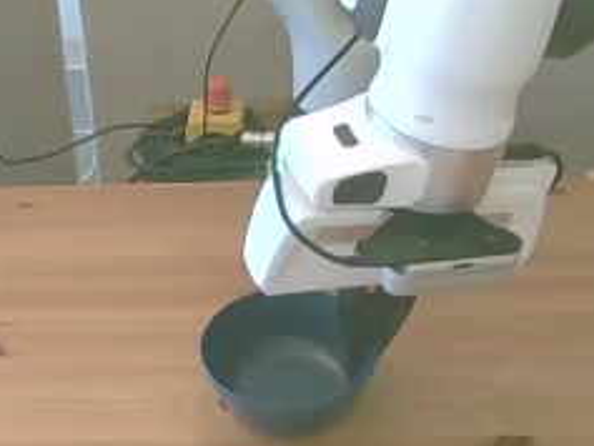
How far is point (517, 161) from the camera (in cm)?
62.1
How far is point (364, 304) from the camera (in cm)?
66.2
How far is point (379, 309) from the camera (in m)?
0.678
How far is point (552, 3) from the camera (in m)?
0.505
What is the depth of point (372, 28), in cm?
57.0
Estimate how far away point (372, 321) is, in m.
0.676
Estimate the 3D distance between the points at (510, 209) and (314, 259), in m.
0.132
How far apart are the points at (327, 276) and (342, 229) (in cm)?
3.6
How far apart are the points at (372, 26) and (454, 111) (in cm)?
7.5
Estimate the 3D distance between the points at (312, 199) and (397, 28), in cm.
10.4
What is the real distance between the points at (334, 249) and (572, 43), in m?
0.193
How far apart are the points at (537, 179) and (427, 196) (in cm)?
10.9
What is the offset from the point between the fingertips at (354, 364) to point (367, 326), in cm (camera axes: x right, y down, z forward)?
0.2, -3.1, -4.2
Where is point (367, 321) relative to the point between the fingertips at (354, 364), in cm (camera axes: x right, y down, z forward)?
0.1, -3.4, -4.5
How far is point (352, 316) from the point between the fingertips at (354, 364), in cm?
6.4
